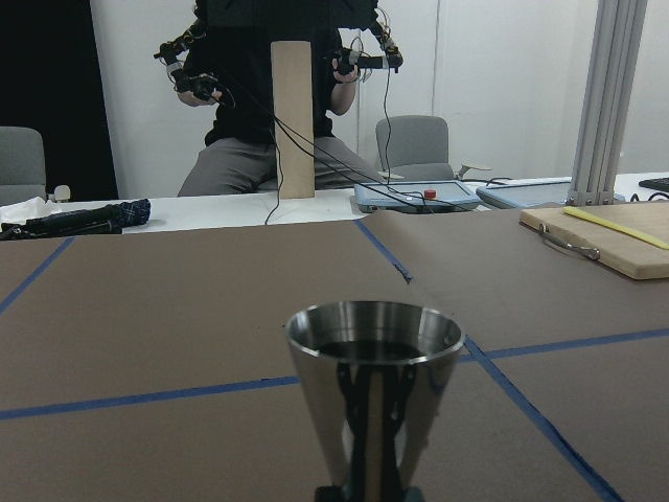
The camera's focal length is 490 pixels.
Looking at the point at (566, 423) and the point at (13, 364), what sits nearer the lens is the point at (566, 423).
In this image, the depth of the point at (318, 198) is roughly 1333 mm.
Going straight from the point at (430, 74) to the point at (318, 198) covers 1614 mm.
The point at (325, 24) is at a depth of 1199 mm.
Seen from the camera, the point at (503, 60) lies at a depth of 2682 mm.
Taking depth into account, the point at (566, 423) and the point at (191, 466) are 228 mm apart.
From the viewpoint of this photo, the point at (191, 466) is 273 mm away.
